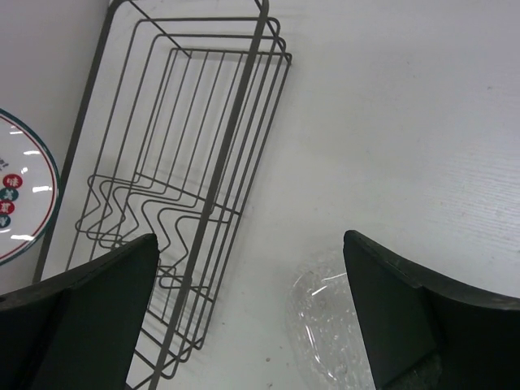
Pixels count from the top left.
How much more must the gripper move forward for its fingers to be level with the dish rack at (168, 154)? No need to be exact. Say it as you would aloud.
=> twenty-seven centimetres
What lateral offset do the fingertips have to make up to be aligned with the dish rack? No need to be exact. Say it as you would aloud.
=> left by thirteen centimetres
